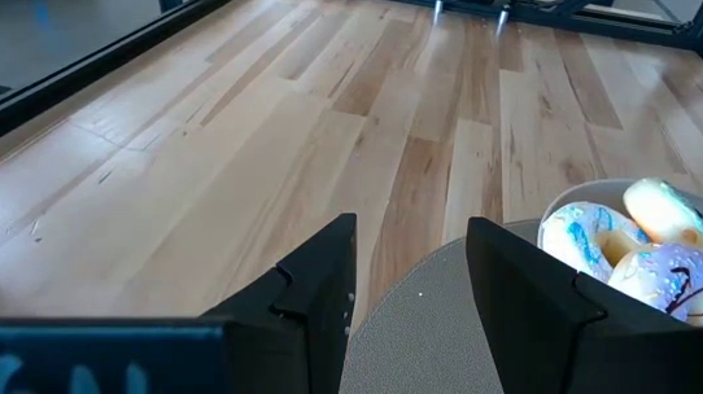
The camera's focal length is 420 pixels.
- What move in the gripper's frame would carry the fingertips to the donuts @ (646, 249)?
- right by 4.8 inches / down by 2.2 inches / forward by 3.4 inches
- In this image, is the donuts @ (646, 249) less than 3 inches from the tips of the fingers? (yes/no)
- no
